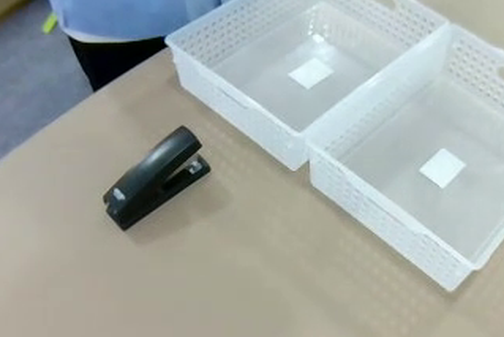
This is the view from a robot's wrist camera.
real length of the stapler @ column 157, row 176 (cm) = 11.9
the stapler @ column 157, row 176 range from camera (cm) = 56.2
